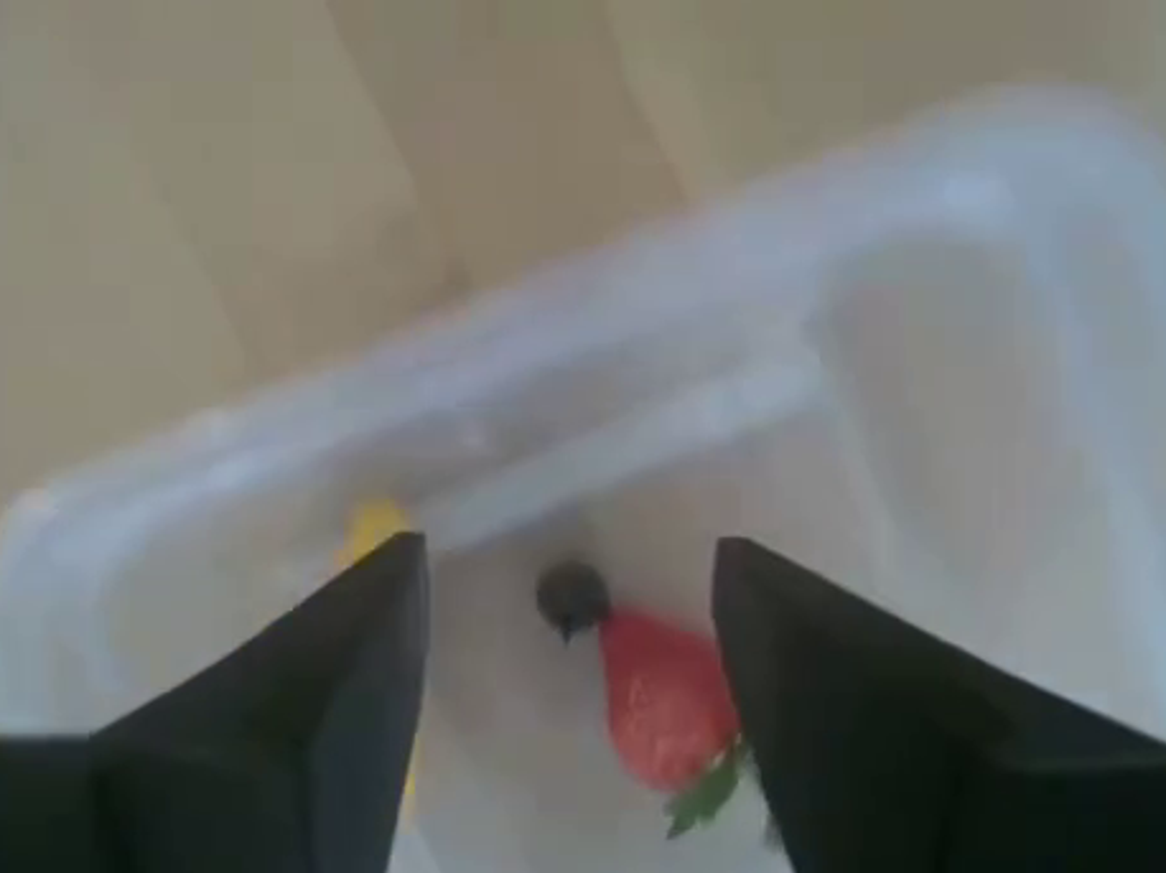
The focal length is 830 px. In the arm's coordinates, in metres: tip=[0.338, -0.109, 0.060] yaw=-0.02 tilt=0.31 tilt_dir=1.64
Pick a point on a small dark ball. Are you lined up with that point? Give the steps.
Small dark ball: at (571, 599)
Spot straight below the gripper: (552, 524)
Offset right in the image ~ 0.004 m
Offset up in the image ~ -0.016 m
Image right, in the arm's axes = (cos(yaw), sin(yaw)) = (cos(-0.02), sin(-0.02)) = (1.000, -0.020)
Image up, in the arm's axes = (-sin(yaw), cos(yaw)) = (0.020, 1.000)
Move = offset right * image right + offset up * image up = 0.004 * (1.000, -0.020) + (-0.016) * (0.020, 1.000) = (0.004, -0.016) m
Target = tip + move = (0.338, -0.109) + (0.004, -0.016) = (0.342, -0.125) m
Distance to move = sqrt(0.004**2 + (-0.016)**2) = 0.016 m
Lined up (within 0.02 m)? 0.016 < 0.02, so yes
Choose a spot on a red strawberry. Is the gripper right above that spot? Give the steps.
Red strawberry: at (663, 701)
Spot straight below the gripper: (552, 524)
Offset right in the image ~ 0.023 m
Offset up in the image ~ -0.035 m
Image right, in the arm's axes = (cos(yaw), sin(yaw)) = (cos(-0.02), sin(-0.02)) = (1.000, -0.020)
Image up, in the arm's axes = (-sin(yaw), cos(yaw)) = (0.020, 1.000)
Move = offset right * image right + offset up * image up = 0.023 * (1.000, -0.020) + (-0.035) * (0.020, 1.000) = (0.022, -0.035) m
Target = tip + move = (0.338, -0.109) + (0.022, -0.035) = (0.360, -0.144) m
Distance to move = sqrt(0.022**2 + (-0.035)**2) = 0.041 m
Lined up (within 0.02 m)? 0.041 >= 0.02, so no
